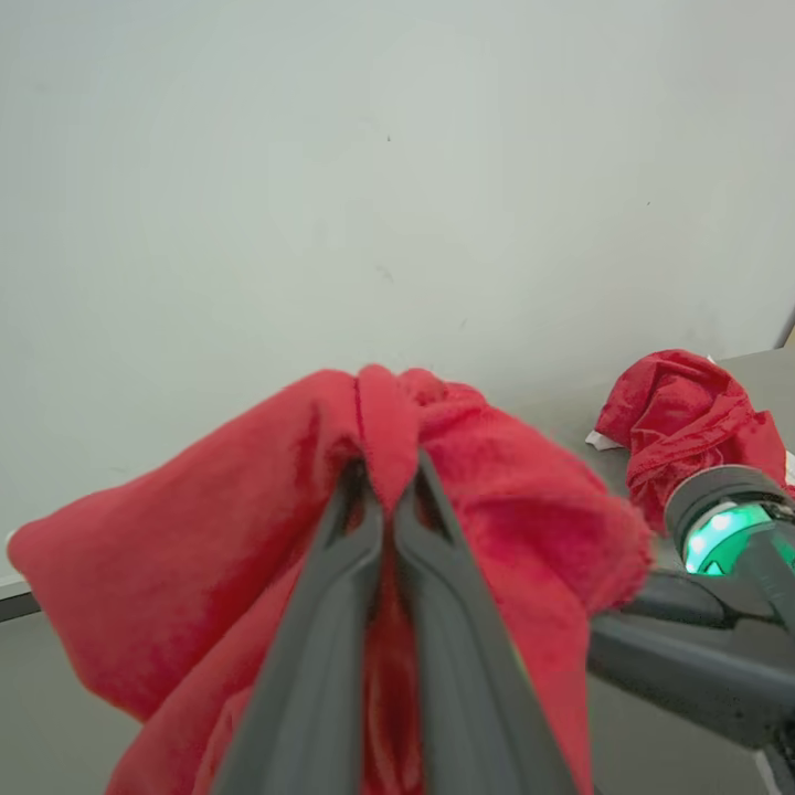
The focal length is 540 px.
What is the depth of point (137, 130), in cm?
49.7
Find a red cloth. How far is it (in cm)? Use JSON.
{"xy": [679, 415], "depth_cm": 46.8}
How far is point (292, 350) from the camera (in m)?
0.701
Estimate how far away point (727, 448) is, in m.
0.443
